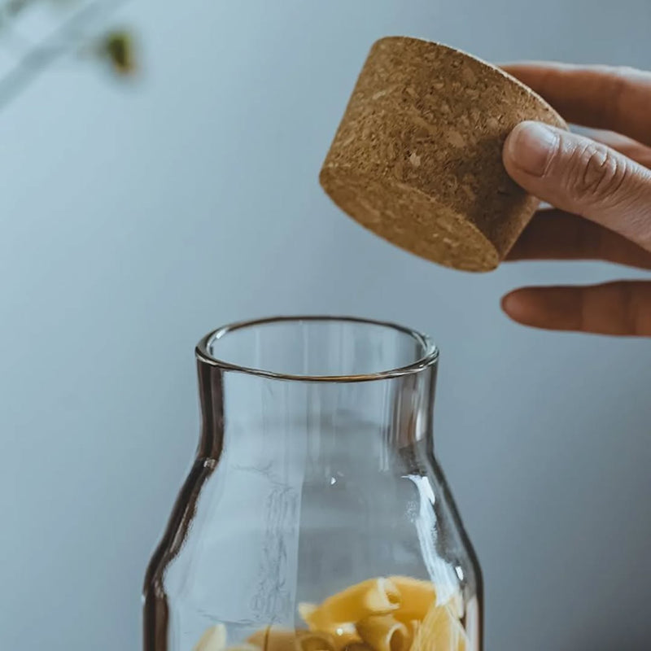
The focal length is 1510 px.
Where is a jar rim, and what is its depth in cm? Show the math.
Location: (364, 377)
Opposite edges: (197, 346), (438, 352)
Size in pixels = sqrt((438 - 197)**2 + (352 - 346)**2) = 241 px
Actual size ~ 6.3 cm
Depth = focal length * actual size / size in pixels = 1510 * 6.3 / 241 = 39.5 cm
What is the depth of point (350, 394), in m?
0.376
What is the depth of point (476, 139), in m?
0.444
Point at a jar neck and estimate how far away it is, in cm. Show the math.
Location: (313, 419)
Opposite edges: (203, 417), (430, 419)
Size in pixels = sqrt((430 - 203)**2 + (419 - 417)**2) = 227 px
Actual size ~ 5.8 cm
Depth = focal length * actual size / size in pixels = 1510 * 5.8 / 227 = 38.6 cm
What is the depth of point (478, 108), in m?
0.441
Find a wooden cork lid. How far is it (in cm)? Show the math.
Location: (434, 154)
Opposite edges: (395, 37), (471, 268)
Size in pixels = sqrt((471 - 395)**2 + (268 - 37)**2) = 243 px
Actual size ~ 7.2 cm
Depth = focal length * actual size / size in pixels = 1510 * 7.2 / 243 = 44.7 cm
